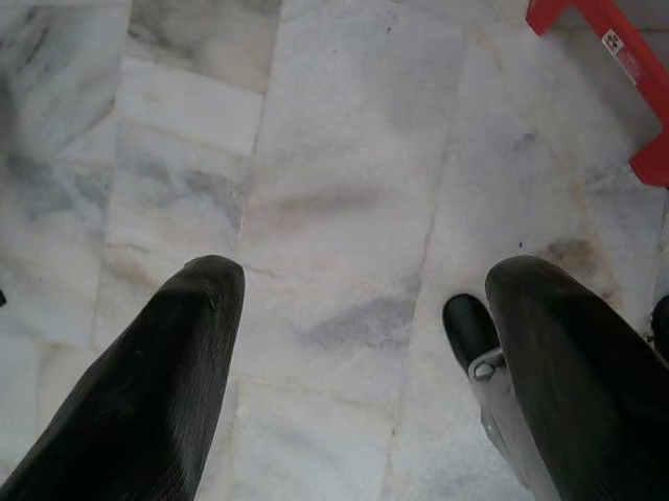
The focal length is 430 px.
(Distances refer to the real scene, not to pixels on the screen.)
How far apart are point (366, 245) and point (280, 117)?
268 millimetres

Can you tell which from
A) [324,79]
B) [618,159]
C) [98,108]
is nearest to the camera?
[618,159]

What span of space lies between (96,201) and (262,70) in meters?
0.408

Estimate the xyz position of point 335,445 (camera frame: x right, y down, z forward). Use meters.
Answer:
(-0.008, 0.313, 0.696)

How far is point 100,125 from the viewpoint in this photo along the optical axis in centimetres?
82.2

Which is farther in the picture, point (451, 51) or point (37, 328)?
point (37, 328)

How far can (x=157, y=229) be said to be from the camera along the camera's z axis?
779 millimetres

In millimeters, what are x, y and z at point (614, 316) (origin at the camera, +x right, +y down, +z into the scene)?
(47, 11, 73)

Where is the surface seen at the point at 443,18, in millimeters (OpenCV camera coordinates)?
(166, -378, 676)

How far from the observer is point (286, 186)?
0.723 metres

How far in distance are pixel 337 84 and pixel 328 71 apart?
0.027 metres

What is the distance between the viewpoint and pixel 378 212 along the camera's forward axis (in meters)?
0.688

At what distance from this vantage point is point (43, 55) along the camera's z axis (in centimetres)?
86.9

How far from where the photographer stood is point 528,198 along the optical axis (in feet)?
2.110

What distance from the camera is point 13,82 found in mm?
886

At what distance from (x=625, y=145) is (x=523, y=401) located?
67.8 centimetres

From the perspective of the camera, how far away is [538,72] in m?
0.643

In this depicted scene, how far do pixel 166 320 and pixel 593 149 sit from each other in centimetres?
70.7

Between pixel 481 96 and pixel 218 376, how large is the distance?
2.234 ft

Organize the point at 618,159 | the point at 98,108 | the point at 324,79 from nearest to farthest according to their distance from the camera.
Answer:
the point at 618,159, the point at 324,79, the point at 98,108

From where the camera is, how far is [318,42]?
72.1 cm

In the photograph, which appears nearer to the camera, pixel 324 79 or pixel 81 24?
pixel 324 79

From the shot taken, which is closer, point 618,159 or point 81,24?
point 618,159
